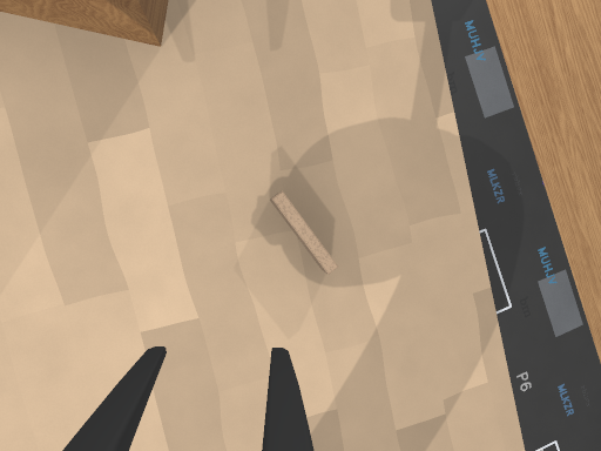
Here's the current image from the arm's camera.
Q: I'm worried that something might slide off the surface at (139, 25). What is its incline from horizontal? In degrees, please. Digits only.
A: 90
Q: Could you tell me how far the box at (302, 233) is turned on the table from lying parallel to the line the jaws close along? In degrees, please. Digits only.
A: 53
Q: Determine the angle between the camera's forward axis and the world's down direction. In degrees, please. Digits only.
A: 8
